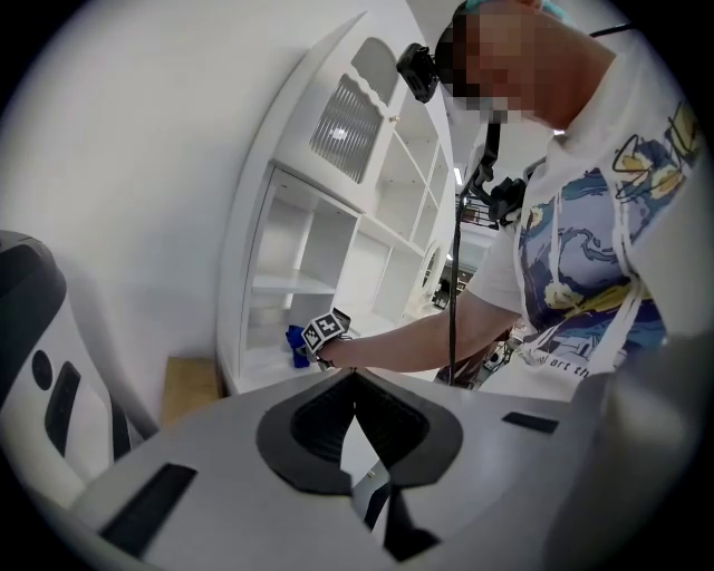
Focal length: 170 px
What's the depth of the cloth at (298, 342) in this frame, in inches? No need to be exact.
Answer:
About 20 in.
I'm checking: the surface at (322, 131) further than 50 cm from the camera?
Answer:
no
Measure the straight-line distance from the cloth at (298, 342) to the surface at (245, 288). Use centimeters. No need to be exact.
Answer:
26 cm
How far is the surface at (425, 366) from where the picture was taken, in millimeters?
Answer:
The surface at (425, 366) sits about 298 mm away.
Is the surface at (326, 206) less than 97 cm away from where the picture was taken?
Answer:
yes
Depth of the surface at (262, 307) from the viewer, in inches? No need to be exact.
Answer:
That's 23 in.
